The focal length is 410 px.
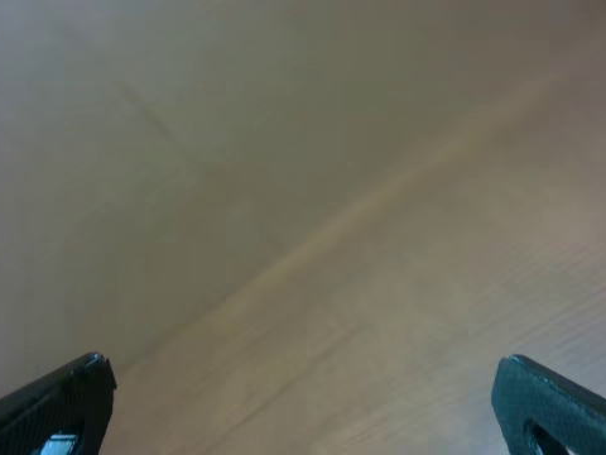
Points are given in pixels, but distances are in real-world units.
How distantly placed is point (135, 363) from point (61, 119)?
19.00 inches

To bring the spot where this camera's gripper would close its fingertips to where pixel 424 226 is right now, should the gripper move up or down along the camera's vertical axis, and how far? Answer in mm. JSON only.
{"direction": "up", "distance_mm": 35}

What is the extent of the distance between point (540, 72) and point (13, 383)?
109.5cm

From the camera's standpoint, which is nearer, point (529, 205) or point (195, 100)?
point (529, 205)

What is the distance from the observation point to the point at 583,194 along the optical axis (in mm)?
432

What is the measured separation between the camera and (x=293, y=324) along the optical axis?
591mm

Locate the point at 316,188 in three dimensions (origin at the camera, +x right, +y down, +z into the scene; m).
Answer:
(0.023, -0.065, 0.697)

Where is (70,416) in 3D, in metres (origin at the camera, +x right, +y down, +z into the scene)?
(-0.045, 0.036, 0.079)

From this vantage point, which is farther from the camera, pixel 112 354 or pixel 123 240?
pixel 112 354

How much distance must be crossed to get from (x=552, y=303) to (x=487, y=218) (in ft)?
0.484

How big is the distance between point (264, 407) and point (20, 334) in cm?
51.9

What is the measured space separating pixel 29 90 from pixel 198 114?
229 millimetres

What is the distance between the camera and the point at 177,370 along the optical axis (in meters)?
0.699

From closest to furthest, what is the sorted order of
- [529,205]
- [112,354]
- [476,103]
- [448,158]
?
[529,205], [448,158], [476,103], [112,354]

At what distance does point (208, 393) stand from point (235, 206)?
11.56 inches

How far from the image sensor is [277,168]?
0.671 m

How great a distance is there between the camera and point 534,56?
65.0 centimetres

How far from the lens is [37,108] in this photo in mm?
572

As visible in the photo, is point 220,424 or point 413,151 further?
point 413,151

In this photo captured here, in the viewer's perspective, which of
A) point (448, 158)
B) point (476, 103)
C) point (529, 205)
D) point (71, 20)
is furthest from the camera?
point (476, 103)

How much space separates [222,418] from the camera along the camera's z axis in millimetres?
545

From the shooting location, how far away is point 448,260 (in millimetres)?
489

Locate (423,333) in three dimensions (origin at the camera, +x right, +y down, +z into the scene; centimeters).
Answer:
(13.0, 11.3, 44.0)

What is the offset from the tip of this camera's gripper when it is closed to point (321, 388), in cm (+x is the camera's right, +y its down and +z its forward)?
(2.1, 15.2, 38.0)

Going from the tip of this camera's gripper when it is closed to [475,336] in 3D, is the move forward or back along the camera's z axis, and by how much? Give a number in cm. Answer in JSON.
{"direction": "forward", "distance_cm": 30.5}

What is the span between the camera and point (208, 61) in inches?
22.84

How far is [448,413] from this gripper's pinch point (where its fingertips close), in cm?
32.8
